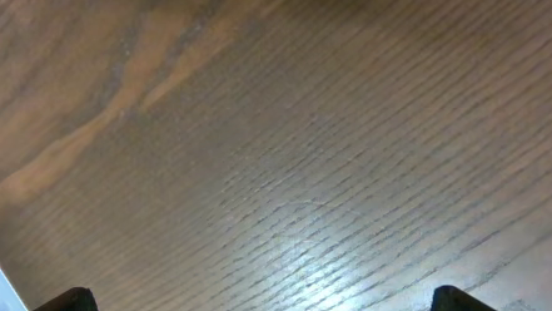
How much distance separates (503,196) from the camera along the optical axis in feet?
0.62

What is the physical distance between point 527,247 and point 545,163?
40 mm

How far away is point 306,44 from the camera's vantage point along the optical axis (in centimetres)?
18.7

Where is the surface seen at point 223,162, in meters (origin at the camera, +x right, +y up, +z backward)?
(-0.027, -0.004, -0.203)

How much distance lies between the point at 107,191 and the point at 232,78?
93 millimetres

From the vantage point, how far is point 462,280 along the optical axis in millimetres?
199

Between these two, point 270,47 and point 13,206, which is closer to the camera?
point 270,47

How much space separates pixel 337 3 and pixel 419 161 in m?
0.08

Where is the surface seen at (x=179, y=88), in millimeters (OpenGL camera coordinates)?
(-47, 33, -198)

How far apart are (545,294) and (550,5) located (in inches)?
5.11

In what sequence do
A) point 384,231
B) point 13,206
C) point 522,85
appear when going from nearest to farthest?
1. point 522,85
2. point 384,231
3. point 13,206

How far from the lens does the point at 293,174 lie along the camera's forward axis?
0.656ft

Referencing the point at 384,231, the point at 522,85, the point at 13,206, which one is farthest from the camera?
the point at 13,206

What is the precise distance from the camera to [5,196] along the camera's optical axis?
0.739ft

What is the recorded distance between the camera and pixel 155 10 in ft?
0.63

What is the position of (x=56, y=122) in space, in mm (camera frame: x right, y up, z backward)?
(-117, 18, -211)

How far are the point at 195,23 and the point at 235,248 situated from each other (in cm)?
11.4

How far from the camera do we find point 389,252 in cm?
20.1

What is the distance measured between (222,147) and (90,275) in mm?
113

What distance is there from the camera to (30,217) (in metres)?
0.23

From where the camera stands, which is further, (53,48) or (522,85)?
(53,48)

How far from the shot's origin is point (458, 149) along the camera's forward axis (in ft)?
0.61

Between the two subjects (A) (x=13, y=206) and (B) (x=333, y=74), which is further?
(A) (x=13, y=206)
